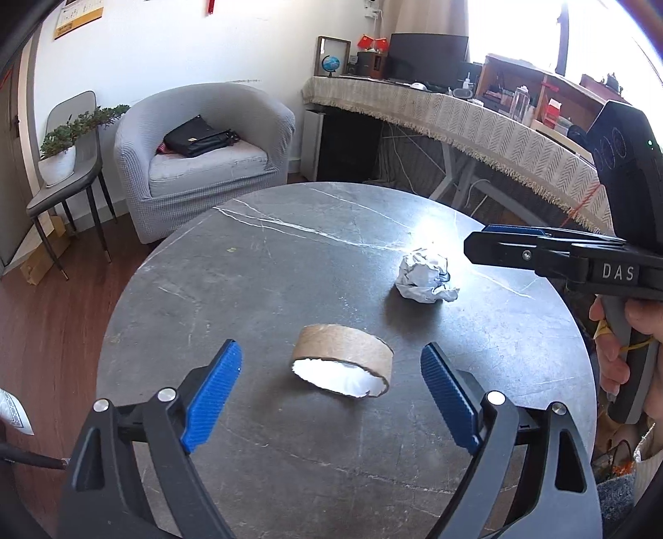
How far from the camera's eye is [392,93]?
0.867 metres

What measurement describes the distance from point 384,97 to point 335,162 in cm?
62.1

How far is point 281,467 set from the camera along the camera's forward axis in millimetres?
104

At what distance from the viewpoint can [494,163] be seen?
0.640 metres

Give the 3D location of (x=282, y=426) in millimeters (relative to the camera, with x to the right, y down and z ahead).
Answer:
(-26, 85, 122)

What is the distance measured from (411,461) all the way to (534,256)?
0.130m

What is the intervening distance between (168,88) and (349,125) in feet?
3.575

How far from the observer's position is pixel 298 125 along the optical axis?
144.0cm

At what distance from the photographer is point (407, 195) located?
363 millimetres

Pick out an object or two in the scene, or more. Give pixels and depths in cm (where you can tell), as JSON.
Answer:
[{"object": "round grey marble table", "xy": [290, 257], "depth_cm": 22.6}, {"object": "empty cardboard tape roll", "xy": [343, 359], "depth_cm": 11.5}, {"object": "bag", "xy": [622, 494]}, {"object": "fringed cloth", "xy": [456, 116], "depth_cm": 68.5}]

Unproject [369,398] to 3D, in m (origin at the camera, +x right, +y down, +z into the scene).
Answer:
(0.025, 0.075, 0.141)

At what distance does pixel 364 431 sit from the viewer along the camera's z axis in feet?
0.409

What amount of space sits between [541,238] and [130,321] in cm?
27.3

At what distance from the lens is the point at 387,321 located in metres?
0.187

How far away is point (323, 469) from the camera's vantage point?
0.106 meters

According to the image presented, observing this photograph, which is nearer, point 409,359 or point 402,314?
point 409,359

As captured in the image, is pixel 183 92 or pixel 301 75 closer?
pixel 183 92

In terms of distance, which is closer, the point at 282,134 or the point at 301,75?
the point at 282,134
